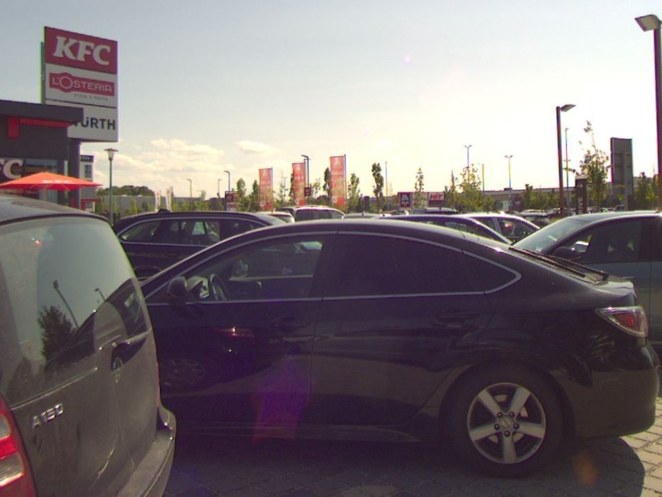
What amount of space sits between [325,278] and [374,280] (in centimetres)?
143

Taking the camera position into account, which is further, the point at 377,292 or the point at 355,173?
the point at 355,173

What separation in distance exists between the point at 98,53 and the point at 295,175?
25.2 metres

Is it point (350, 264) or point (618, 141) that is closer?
point (350, 264)

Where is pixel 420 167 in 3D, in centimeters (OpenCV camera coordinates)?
(628, -554, 4864)

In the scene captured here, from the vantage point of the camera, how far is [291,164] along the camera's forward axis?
212 feet

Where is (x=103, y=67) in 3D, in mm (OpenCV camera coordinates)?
(-23875, -18265, 70774)

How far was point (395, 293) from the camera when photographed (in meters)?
5.64

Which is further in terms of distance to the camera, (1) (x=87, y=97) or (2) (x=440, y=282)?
(1) (x=87, y=97)

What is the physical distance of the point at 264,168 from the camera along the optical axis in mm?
70549

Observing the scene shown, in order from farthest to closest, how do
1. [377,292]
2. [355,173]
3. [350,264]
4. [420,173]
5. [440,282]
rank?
1. [355,173]
2. [420,173]
3. [377,292]
4. [350,264]
5. [440,282]

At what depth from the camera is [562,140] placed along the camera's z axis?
31302 millimetres

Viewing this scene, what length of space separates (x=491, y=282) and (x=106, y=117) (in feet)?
238

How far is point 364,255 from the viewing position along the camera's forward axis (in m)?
5.24

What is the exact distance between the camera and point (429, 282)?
427 cm

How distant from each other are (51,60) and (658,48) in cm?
6281

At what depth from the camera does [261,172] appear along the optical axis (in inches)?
2786

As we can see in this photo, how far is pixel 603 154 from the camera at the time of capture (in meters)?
37.3

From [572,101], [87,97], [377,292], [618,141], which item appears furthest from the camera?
[87,97]

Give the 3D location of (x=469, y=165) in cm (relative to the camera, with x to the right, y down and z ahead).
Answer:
(884, -517, 4418)

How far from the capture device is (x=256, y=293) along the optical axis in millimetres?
5696

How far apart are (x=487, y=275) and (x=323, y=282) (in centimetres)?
115

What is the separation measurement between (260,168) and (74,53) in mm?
21850
